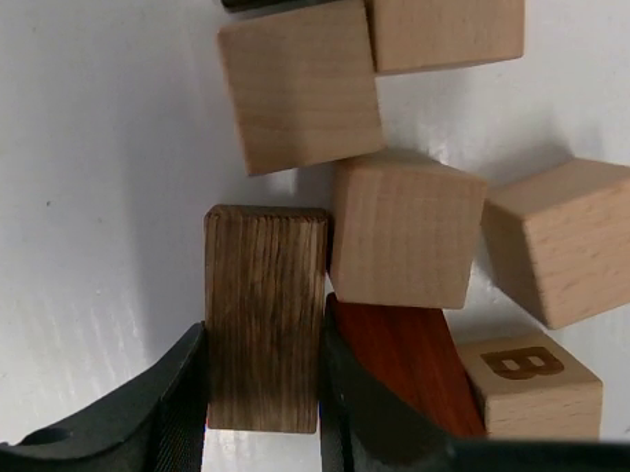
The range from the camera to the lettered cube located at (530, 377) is 13.7 cm.
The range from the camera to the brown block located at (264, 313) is 13.2 cm.
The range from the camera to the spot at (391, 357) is 13.9 cm.
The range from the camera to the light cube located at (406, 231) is 11.8 cm.
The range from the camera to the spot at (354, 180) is 11.4 cm.
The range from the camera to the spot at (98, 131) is 13.4 cm.
